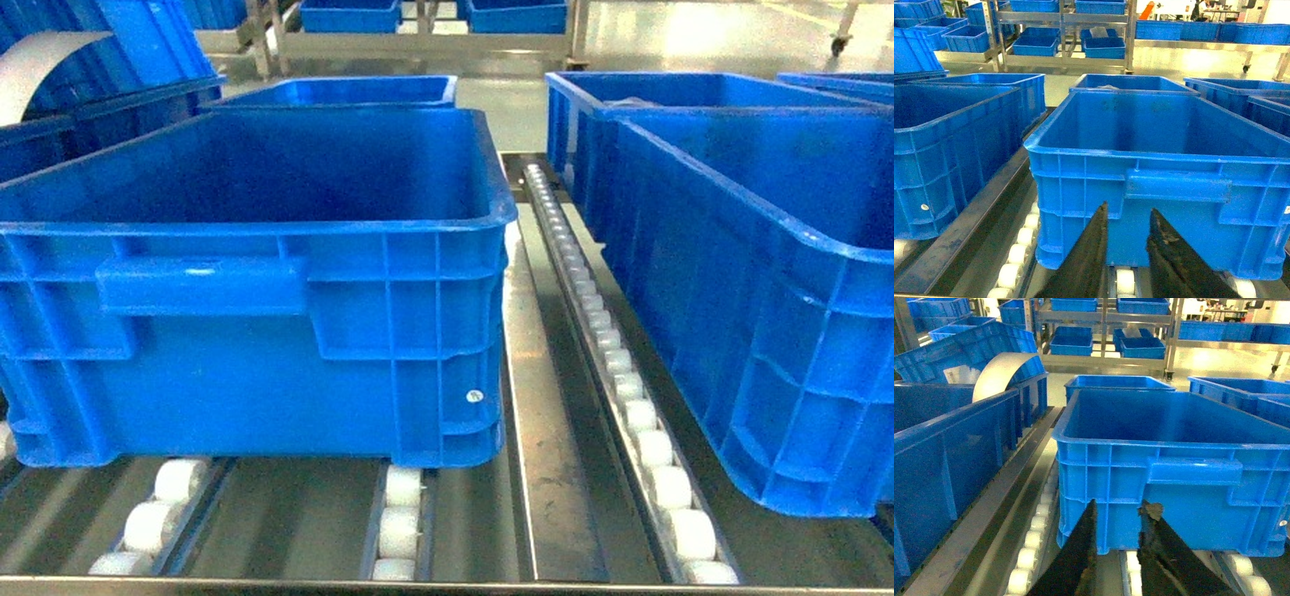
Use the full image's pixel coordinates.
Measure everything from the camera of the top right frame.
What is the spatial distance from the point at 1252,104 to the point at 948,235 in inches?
28.62

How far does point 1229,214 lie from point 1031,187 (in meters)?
0.402

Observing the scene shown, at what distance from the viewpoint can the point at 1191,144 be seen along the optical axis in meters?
0.640

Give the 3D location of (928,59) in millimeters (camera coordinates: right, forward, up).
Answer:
(-688, 1010, 389)

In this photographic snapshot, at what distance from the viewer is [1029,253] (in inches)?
14.16

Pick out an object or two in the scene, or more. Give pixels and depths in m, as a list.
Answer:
- crate (1160, 181): 0.244 m

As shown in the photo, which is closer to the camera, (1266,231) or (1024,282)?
(1266,231)

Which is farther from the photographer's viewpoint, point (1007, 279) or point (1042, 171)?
point (1007, 279)

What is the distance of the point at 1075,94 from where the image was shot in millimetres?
626

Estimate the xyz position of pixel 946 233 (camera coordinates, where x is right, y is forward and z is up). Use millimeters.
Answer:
(-206, 337, -109)

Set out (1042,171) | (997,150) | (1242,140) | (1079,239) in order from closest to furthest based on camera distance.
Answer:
(1079,239) → (1042,171) → (1242,140) → (997,150)

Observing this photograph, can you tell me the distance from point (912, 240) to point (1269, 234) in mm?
475

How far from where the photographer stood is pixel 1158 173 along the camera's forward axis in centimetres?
25.0

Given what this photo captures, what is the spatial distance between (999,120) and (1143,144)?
376 mm

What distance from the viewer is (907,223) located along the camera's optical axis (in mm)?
336

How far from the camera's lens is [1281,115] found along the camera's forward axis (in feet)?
1.768

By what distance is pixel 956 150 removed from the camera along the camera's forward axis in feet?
1.255

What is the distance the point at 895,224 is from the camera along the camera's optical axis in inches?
13.40
